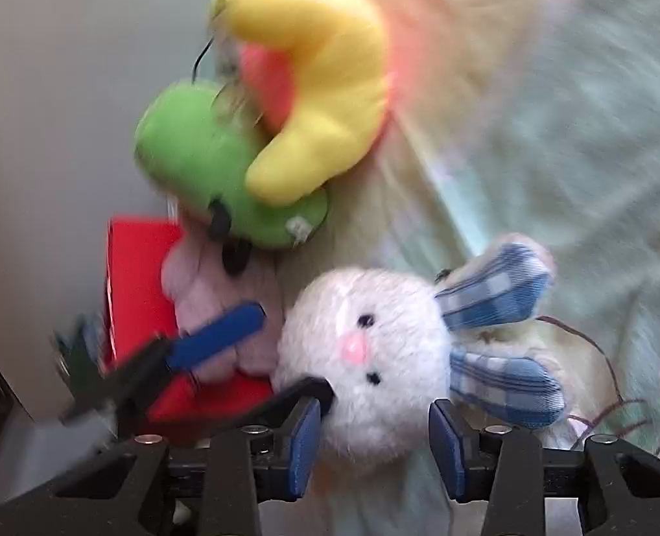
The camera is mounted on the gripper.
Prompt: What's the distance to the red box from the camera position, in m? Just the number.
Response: 0.361

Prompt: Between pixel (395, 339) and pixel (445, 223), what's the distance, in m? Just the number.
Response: 0.073

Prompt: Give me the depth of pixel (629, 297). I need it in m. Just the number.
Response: 0.112

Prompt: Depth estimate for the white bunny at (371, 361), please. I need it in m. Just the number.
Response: 0.133

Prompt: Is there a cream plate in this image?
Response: No.

